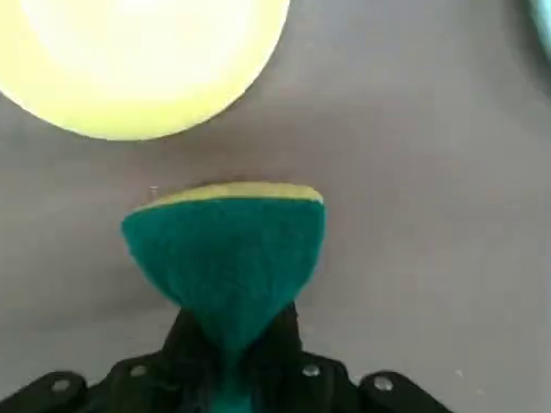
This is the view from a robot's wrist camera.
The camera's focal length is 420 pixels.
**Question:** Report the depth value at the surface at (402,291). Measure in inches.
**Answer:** 9.2 inches

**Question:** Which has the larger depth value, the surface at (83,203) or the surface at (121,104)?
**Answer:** The surface at (83,203)

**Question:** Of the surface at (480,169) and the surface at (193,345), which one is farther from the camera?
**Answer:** The surface at (480,169)

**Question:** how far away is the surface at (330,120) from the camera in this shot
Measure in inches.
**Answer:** 7.8 inches

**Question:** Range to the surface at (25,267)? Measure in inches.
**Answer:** 8.1 inches

